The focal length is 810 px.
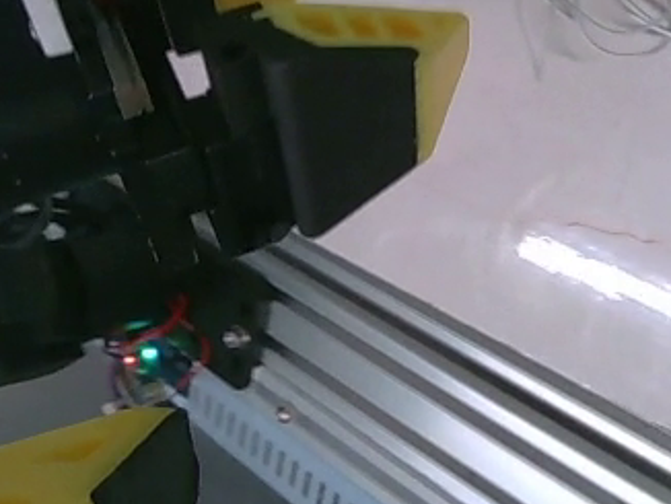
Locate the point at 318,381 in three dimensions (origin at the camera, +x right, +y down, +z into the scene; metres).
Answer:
(-0.008, 0.069, 0.450)

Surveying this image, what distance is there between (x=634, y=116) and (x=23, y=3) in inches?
8.37

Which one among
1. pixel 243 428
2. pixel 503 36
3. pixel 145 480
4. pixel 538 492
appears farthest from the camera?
pixel 243 428

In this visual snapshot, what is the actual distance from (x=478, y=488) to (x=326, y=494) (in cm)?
10.6

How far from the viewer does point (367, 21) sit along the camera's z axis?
19.4cm

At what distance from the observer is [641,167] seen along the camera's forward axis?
0.978 feet

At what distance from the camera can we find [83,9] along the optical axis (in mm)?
192

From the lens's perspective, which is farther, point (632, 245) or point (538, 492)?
point (538, 492)

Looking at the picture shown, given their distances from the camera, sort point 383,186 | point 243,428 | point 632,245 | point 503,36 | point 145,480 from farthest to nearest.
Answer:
point 243,428 → point 503,36 → point 632,245 → point 383,186 → point 145,480

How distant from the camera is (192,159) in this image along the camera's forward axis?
0.191m

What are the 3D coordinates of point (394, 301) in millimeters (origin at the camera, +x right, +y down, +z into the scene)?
(29, 24, 400)

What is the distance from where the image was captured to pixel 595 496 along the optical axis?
34.2 cm

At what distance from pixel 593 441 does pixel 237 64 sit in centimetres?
23.8

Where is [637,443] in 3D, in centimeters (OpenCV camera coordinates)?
(12.2, 7.7, 32.3)

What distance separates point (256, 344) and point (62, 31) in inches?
11.99

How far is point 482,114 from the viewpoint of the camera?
343 mm

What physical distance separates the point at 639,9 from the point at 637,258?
0.316ft

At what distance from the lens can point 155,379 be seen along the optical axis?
52.6cm

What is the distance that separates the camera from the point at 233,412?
0.505m

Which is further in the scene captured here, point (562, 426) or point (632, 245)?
point (562, 426)

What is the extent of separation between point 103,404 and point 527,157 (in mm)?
407

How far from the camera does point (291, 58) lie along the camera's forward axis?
17.4 cm

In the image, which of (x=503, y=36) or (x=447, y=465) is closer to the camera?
(x=503, y=36)
